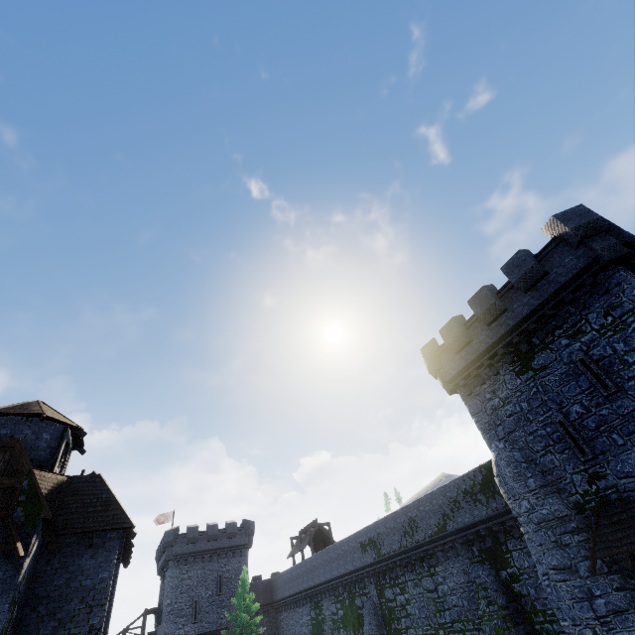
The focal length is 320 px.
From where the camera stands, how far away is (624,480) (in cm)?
1195

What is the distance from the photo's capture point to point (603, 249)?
523 inches

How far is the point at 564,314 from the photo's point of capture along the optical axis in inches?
578

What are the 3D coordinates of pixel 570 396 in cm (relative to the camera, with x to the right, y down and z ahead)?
(1108, 346, 1394)

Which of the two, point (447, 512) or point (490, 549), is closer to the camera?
point (490, 549)

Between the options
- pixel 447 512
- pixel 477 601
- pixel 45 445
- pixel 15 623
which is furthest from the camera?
pixel 447 512

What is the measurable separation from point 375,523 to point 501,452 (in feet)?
53.8

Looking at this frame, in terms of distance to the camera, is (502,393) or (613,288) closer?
(613,288)

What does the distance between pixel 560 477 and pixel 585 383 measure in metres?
4.25

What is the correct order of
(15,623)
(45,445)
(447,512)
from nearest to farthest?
(15,623)
(45,445)
(447,512)

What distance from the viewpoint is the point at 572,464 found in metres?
13.4

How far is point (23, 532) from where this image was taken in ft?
38.7

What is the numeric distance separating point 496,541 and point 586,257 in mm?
16574

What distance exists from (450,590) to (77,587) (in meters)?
21.2

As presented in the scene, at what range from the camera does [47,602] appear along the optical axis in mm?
12836

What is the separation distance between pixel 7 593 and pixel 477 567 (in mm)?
22542

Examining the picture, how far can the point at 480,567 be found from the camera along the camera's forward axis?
19.0 m

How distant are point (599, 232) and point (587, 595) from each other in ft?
46.8

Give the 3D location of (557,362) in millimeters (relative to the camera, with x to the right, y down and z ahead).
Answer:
(11020, 2076, 14602)

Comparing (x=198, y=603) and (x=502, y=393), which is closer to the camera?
(x=502, y=393)

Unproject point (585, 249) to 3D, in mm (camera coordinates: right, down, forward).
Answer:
(11729, -2970, 13875)

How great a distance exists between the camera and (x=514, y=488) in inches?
583

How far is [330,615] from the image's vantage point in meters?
31.7
